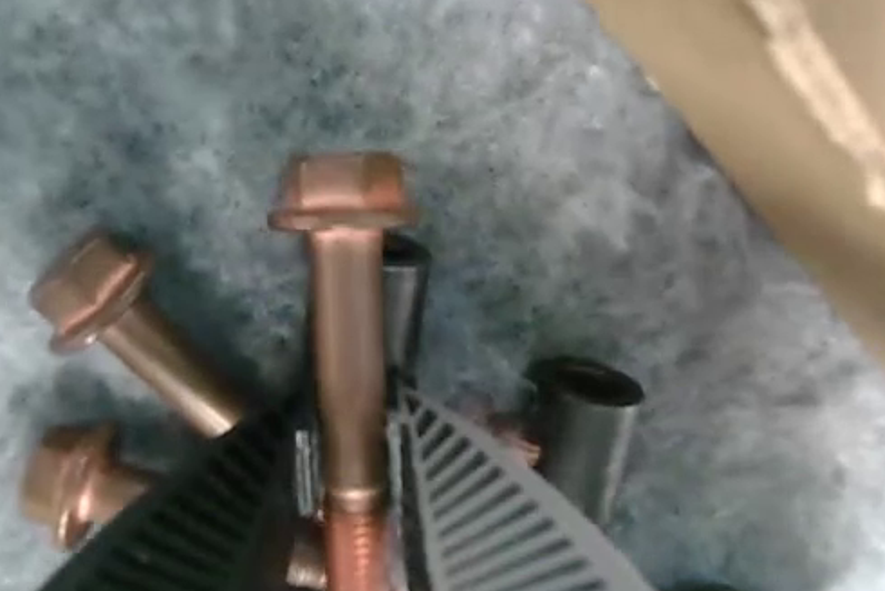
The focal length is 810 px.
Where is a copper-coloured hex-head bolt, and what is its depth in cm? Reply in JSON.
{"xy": [74, 490], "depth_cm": 12.1}
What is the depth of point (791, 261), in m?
0.136
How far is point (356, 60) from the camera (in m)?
0.115
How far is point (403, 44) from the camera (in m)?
0.115
